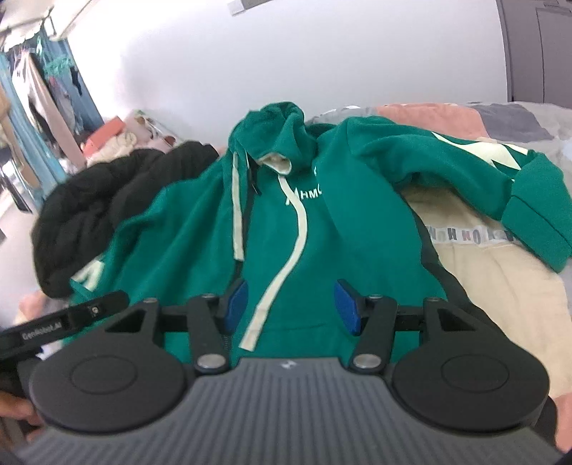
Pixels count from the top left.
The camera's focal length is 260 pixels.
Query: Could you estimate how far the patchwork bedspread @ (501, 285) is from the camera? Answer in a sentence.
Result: It's about 197 mm away.
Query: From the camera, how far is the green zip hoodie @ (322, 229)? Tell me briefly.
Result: Approximately 325 mm.
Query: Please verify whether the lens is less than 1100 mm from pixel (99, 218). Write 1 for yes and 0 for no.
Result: 1
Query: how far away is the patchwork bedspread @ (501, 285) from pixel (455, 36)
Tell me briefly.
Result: ~1597 mm
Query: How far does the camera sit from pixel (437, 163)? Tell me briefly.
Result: 257 mm, roughly.
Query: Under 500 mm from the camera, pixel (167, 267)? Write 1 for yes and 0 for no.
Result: 1
